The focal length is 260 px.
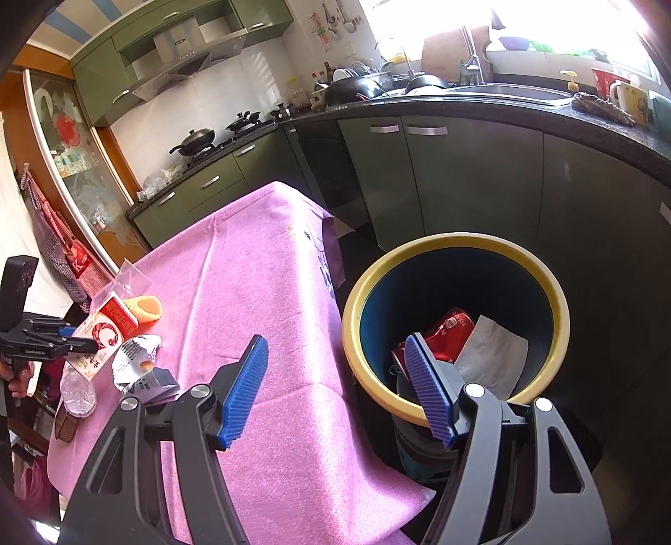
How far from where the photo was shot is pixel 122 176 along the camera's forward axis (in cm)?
145.3

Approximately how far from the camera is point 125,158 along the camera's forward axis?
1.524 meters

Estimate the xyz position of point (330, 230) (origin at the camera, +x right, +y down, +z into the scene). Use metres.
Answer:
(-0.005, -0.107, 0.599)

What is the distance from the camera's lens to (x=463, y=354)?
0.280 m

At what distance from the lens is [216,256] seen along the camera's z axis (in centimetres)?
37.8

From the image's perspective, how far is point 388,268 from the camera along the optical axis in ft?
0.997

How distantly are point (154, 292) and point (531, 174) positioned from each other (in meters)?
0.714

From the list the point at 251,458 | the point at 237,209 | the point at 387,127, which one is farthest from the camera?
the point at 387,127

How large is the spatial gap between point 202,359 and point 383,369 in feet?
0.683

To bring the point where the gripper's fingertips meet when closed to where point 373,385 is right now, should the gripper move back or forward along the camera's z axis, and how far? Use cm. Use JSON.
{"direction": "forward", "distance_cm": 6.4}

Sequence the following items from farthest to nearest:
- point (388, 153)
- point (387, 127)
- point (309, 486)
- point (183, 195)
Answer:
point (183, 195) > point (388, 153) > point (387, 127) > point (309, 486)

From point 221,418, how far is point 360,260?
1.307m

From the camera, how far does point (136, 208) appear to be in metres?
1.440

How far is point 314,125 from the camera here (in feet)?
3.638

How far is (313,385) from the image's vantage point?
0.547 feet

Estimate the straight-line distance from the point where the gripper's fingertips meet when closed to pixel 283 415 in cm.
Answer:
7.3

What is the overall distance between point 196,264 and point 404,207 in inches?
27.81

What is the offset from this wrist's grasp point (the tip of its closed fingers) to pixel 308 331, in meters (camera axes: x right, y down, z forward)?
(-0.021, 0.008, 0.076)

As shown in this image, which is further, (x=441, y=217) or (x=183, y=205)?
(x=183, y=205)

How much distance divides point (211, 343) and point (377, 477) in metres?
0.197

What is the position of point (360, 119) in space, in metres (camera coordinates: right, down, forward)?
(0.092, -0.531, 0.757)

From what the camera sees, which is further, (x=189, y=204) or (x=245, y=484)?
(x=189, y=204)

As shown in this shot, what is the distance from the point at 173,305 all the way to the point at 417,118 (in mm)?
653

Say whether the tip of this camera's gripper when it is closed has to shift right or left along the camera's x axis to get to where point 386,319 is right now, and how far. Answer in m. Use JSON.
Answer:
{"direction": "right", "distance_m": 0.065}

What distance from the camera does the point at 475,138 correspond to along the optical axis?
1.366 ft

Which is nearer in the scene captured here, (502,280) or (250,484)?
(250,484)

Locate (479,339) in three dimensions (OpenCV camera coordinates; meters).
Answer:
(0.181, 0.078, 0.277)
